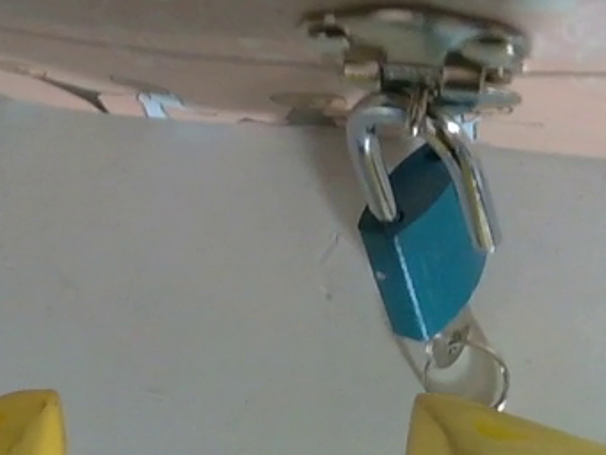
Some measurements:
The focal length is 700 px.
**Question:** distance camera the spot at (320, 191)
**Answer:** The distance from the camera to the spot at (320, 191) is 14.8 cm.

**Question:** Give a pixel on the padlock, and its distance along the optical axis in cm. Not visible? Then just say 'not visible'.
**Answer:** (423, 260), 11.3 cm

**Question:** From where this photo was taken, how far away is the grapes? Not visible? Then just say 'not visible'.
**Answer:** not visible

